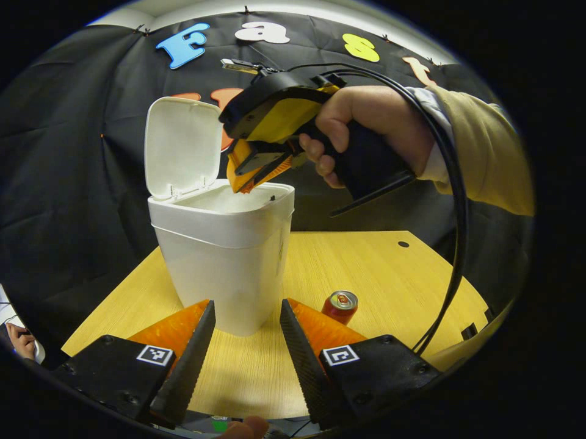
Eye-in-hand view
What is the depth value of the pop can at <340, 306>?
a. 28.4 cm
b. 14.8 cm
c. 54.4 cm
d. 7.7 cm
a. 28.4 cm
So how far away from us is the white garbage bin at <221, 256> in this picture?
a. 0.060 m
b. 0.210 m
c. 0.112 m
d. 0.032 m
b. 0.210 m
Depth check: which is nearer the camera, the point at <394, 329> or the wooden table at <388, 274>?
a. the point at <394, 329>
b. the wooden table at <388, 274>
a. the point at <394, 329>
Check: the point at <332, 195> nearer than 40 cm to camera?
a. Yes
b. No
b. No
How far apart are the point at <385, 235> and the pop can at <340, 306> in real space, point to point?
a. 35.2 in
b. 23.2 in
b. 23.2 in
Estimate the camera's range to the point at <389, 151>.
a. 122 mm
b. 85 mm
a. 122 mm
